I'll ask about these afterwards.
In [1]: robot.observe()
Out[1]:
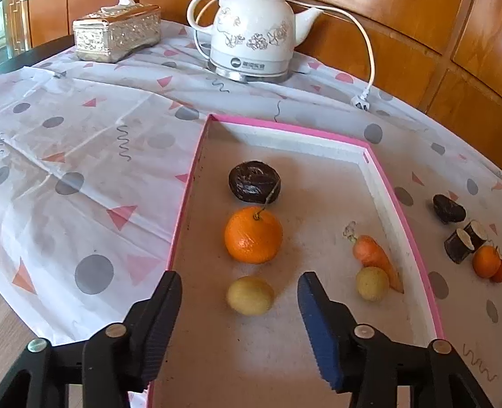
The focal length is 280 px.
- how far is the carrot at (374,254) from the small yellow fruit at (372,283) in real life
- 3.0 cm
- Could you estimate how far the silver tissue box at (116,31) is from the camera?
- 40.6 cm
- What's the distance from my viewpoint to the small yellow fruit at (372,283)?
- 18.1 cm
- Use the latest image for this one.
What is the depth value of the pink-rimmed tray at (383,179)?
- 26.1 cm
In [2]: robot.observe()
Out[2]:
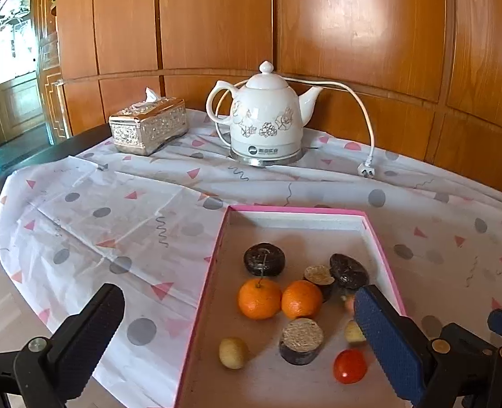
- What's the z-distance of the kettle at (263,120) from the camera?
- 49.1 cm
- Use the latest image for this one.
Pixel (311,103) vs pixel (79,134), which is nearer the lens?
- pixel (311,103)
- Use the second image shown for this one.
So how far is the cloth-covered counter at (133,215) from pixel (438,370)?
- 41.6 cm
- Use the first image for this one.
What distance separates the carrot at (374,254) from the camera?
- 20.3 cm
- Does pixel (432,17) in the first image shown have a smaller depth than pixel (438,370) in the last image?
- no
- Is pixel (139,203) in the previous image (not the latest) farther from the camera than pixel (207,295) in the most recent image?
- no
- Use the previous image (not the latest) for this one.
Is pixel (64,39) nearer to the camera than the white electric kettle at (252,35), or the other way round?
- the white electric kettle at (252,35)
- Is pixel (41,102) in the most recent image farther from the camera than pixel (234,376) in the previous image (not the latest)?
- yes
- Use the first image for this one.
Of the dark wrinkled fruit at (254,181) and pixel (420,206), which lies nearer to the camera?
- the dark wrinkled fruit at (254,181)
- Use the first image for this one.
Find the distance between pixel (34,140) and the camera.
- 25.2 cm
